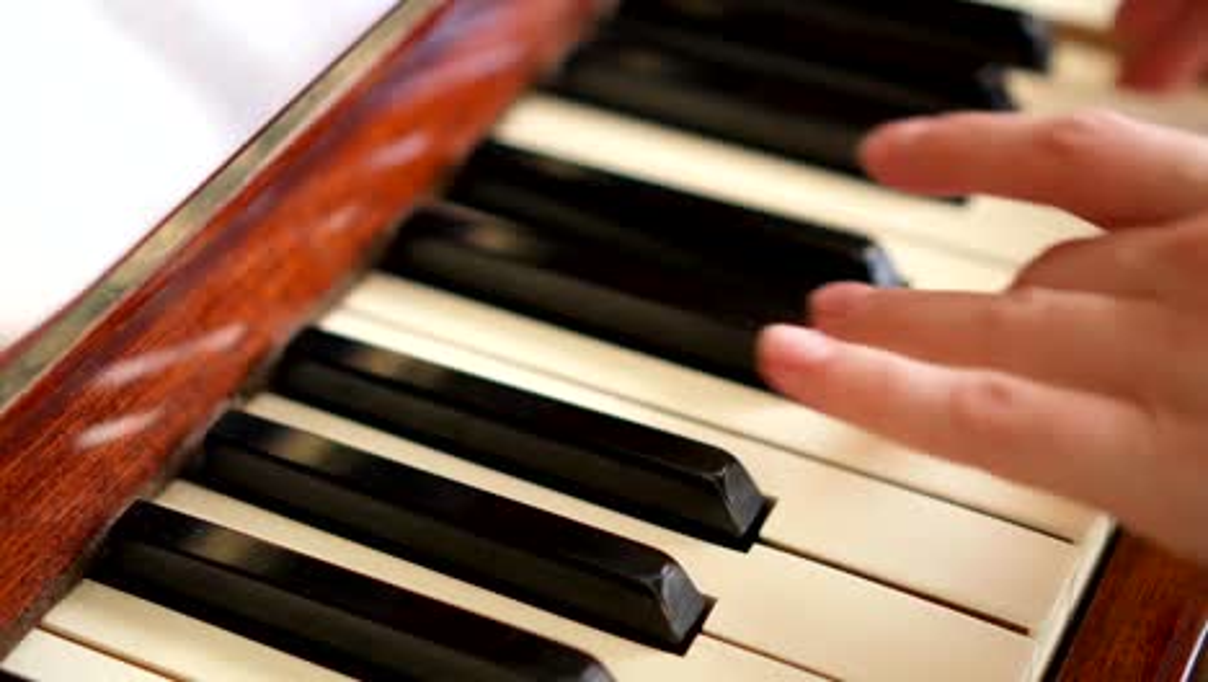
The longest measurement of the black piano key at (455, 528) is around 0.087 m.
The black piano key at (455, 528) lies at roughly 0.443 m from the camera.
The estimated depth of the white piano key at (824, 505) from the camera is 0.458 m.
